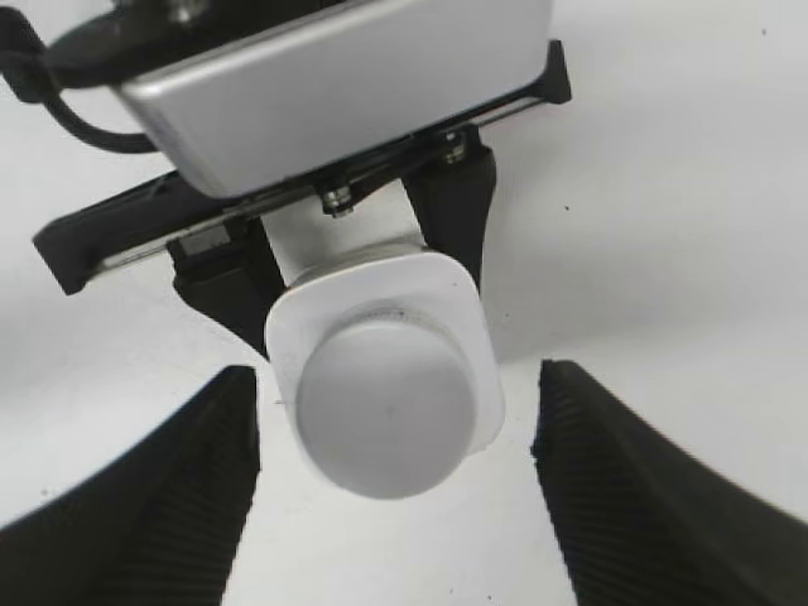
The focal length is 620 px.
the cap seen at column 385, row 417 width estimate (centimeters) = 4
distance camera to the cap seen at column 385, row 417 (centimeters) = 13
